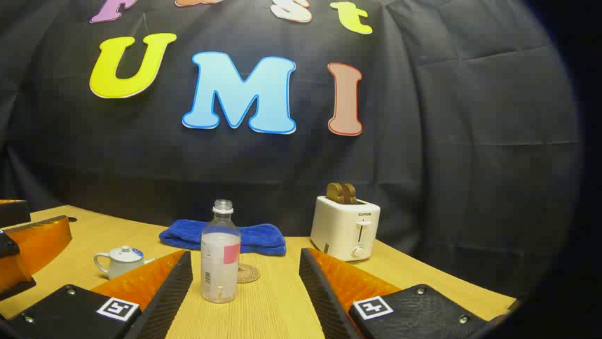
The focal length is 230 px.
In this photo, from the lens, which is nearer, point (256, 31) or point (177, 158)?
point (177, 158)

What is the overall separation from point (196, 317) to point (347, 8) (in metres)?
1.324

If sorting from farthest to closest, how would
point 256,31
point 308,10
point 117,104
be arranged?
point 308,10 → point 256,31 → point 117,104

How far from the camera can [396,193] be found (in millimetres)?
785

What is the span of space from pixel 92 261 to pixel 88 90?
641 millimetres

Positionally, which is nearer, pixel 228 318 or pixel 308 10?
pixel 228 318

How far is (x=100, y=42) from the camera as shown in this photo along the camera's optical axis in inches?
17.34

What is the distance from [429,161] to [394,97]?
1.026ft

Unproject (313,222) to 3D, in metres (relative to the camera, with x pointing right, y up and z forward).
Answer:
(0.043, -0.179, 0.652)

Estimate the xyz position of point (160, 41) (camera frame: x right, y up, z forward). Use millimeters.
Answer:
(-450, 503, 532)

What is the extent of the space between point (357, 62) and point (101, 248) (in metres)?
1.056

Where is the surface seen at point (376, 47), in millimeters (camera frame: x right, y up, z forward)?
(379, 594, 823)

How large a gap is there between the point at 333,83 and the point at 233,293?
0.752 m

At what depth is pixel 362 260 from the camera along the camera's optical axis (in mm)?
498

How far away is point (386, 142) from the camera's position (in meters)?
0.781

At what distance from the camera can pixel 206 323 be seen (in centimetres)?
20.9

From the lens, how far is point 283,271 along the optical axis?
1.400ft

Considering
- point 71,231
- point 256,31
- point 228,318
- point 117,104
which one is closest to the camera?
point 228,318

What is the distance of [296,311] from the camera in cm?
27.8

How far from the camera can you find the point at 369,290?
96mm

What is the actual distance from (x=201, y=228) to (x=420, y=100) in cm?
96.0

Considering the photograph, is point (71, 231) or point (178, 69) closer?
point (71, 231)

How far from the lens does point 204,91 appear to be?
586 millimetres
